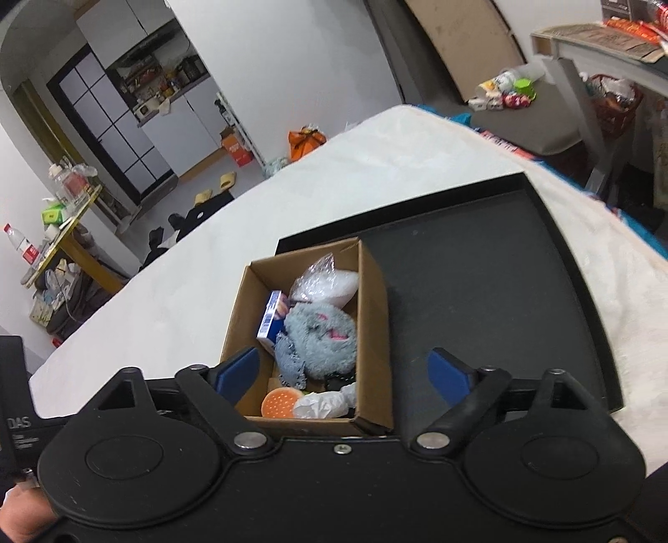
(1) Depth estimate for pixel column 321, row 164, please. Use cm. Answer in a sentence.
Solution: The distance between the lens and pixel column 321, row 164 is 64.0 cm.
(2) Tell me the distance from the camera to pixel column 139, row 262. Use cm. Answer in a sentence.
Solution: The depth of pixel column 139, row 262 is 164.0 cm.
(3) Checking: how far is pixel column 354, row 152 from pixel column 329, row 294 (cm)? Reply in plain English.
Solution: Straight-line distance, pixel column 354, row 152 to pixel column 329, row 294: 40.9 cm.
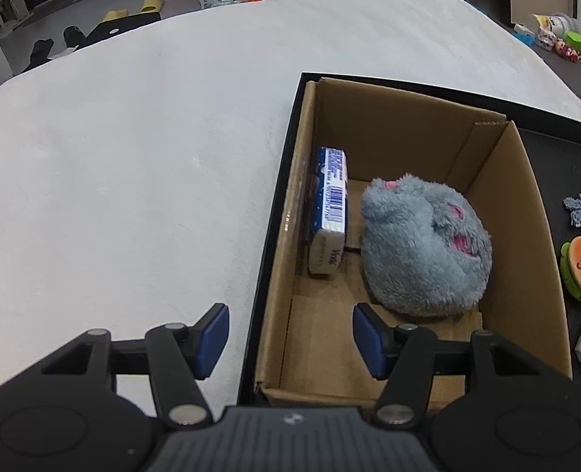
(4) Depth estimate for pixel column 318, row 89, please. Use cm. Answer in a sentence.
Solution: The distance between the lens and pixel column 318, row 89 is 20.6 cm.
(5) Tell me the distance from the camera to pixel column 452, row 65. Use cm. Answer in a sentence.
Solution: The depth of pixel column 452, row 65 is 38.1 cm.
(6) Checking: how far is pixel column 332, row 380 from pixel column 400, row 468 (cm)? Reply in plain English.
Solution: Straight-line distance, pixel column 332, row 380 to pixel column 400, row 468: 15.4 cm.
